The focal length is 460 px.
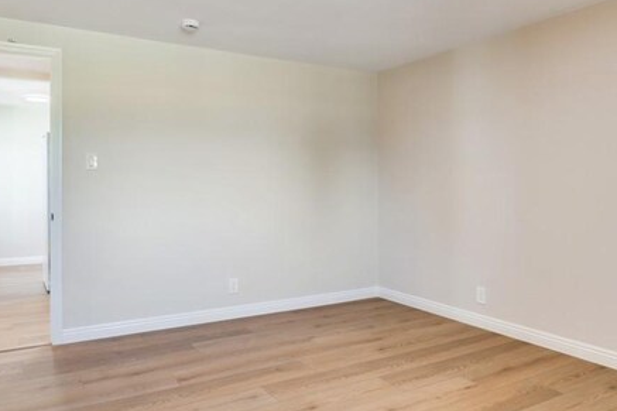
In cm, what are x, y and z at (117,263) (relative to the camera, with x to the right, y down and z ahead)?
(-153, 46, 356)

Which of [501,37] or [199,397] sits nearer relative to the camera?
[199,397]

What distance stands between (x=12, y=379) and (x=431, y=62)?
13.5 feet

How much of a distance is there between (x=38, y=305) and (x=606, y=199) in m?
4.94

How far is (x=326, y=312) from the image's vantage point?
4.35 metres

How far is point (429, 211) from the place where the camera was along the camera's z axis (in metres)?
4.37

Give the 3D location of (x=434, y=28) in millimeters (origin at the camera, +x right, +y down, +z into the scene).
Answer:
(954, -1353, 3539)

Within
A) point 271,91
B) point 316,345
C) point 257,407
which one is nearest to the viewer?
point 257,407

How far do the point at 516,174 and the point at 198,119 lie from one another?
2.61 m

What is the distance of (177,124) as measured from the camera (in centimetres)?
377

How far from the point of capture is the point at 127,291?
361 cm

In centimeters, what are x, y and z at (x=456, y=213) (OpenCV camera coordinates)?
(129, 7, 411)

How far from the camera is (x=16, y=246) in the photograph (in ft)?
22.5

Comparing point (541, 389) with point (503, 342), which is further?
point (503, 342)

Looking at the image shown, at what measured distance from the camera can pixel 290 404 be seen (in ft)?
8.17

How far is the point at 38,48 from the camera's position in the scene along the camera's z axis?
3.17 metres

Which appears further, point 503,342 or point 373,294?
point 373,294

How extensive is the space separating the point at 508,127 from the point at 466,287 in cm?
139

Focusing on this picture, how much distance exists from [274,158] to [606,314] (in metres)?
2.80

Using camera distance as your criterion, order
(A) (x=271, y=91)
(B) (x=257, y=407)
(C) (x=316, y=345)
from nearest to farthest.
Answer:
(B) (x=257, y=407) < (C) (x=316, y=345) < (A) (x=271, y=91)

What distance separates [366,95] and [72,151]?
9.71 feet

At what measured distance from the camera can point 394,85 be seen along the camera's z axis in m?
4.73

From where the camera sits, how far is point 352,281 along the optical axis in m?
4.86
